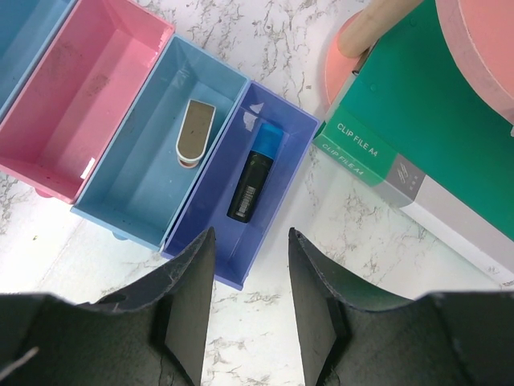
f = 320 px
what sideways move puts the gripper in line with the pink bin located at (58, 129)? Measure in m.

Maybe 0.190 m to the left.

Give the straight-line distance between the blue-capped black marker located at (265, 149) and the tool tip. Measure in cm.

19.2 cm.

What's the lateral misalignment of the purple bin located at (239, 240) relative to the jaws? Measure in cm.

Just about 1.4 cm to the left.

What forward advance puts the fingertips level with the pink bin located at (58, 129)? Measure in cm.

16.6 cm or so.

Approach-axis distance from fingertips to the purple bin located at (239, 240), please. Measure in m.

0.100 m ahead.

